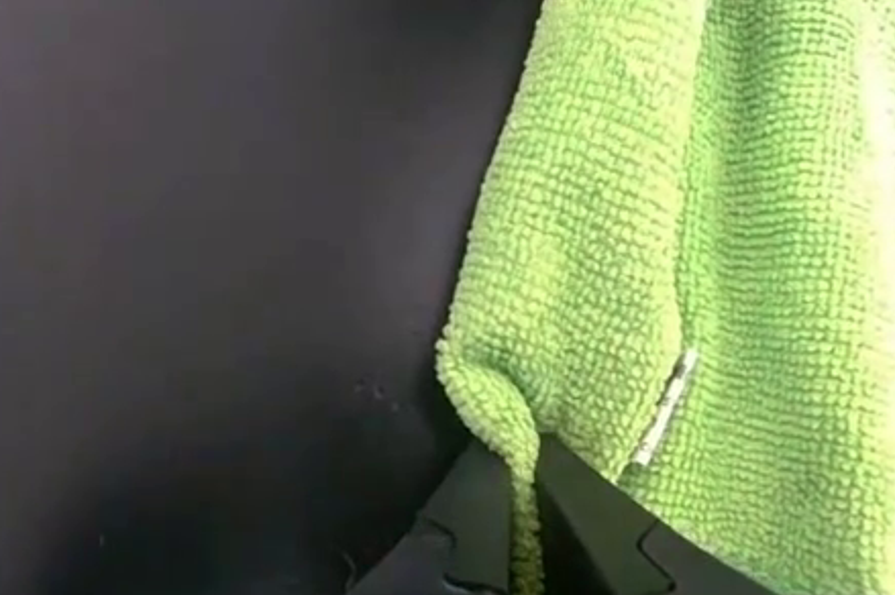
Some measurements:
How much left-right adjustment before the fingers are lined up with the towel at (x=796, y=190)? No need to be exact.
Right by 2 inches
To aim the TCP right at the towel, is that up or down in the image?
Up
